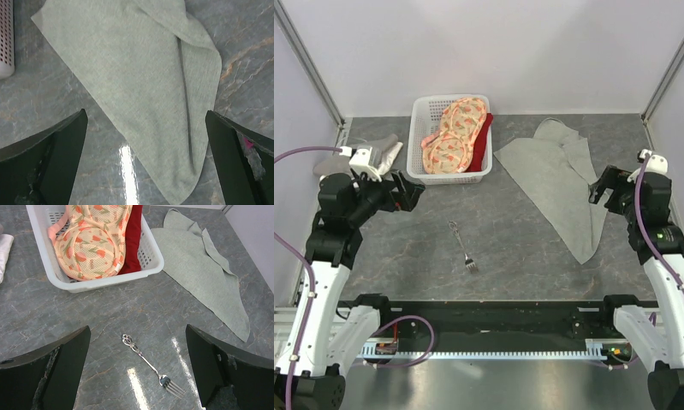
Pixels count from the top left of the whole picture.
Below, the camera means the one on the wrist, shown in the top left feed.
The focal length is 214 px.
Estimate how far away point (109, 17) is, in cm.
42.7
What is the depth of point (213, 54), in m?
0.359
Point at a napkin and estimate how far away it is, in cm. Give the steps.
Position in the image: (138, 63)
Edges: (99, 106), (203, 28)
Apparent span = √((203 − 99)² + (106 − 28)²) = 130 px
Physical span ≈ 22.9 cm
Depth = focal length × physical span / apparent span = 214 × 22.9 / 130 = 37.7 cm
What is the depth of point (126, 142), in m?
0.367
